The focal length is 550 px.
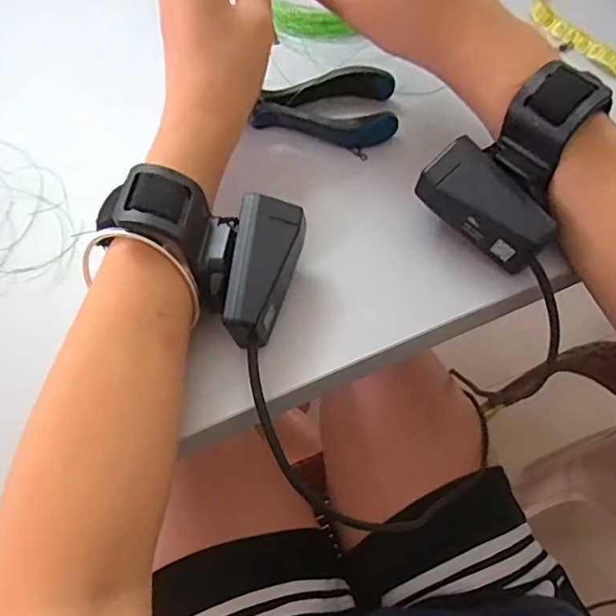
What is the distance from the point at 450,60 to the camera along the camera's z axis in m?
0.307

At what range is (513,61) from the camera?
0.299 m

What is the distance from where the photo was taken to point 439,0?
0.976 ft

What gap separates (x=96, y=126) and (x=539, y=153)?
0.837 ft

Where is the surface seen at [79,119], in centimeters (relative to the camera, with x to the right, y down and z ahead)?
(-14.1, -11.1, 36.7)

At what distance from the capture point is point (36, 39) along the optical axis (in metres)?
0.413

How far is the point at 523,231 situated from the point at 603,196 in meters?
0.038

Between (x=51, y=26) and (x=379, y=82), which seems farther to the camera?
(x=51, y=26)

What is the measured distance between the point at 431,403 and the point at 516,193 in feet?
0.862

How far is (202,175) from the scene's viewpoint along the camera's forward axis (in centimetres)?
29.0

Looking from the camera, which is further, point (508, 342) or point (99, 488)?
point (508, 342)

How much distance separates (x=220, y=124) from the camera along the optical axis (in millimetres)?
294

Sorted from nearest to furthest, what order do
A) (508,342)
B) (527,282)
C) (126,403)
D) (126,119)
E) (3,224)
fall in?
(126,403) < (527,282) < (3,224) < (126,119) < (508,342)

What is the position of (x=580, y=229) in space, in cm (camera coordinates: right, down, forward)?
(13.5, -3.6, 28.7)

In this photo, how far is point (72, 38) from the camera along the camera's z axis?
40.9cm

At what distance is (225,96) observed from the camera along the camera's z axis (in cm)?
29.4

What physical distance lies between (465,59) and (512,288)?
0.116 m

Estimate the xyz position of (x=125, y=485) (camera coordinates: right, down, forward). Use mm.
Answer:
(-71, 70, 207)

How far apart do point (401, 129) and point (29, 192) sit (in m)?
0.225

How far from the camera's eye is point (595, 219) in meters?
0.279

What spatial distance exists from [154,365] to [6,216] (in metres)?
0.161

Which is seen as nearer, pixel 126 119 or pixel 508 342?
pixel 126 119

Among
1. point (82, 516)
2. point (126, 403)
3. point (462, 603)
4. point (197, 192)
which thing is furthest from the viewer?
point (462, 603)
